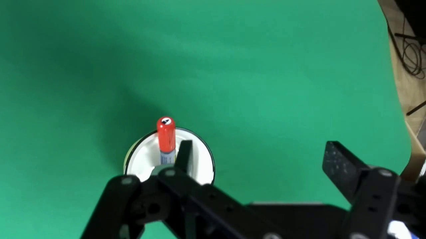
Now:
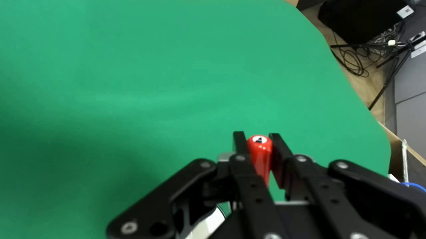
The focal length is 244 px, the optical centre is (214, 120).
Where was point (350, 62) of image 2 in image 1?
[409, 57]
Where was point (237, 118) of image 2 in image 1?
[268, 86]
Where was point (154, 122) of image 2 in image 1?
[190, 69]
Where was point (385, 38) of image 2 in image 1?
out of view
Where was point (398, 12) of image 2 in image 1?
out of view
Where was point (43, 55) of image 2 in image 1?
out of view
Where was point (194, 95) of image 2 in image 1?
[233, 53]
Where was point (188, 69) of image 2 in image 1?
[235, 25]
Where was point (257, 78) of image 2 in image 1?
[300, 52]
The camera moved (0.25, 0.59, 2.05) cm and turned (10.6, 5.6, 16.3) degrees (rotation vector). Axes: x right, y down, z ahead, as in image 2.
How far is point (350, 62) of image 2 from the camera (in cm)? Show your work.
Match in image 1: (409, 57)
Lens distortion: small
Corrected for the turn = (409, 57) rotated by (-10.6, -5.6, -16.3) degrees = (349, 62)
Parallax in x = 349 - 350 = -1 px, too small to triangulate
Estimated depth ~ 215.7 cm
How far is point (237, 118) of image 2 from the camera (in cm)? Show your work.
Match in image 1: (268, 86)
Lens distortion: small
Corrected for the turn = (268, 86) rotated by (-10.6, -5.6, -16.3) degrees = (238, 121)
Parallax in y = 121 - 118 = 3 px, too small to triangulate
Estimated depth ~ 39.9 cm
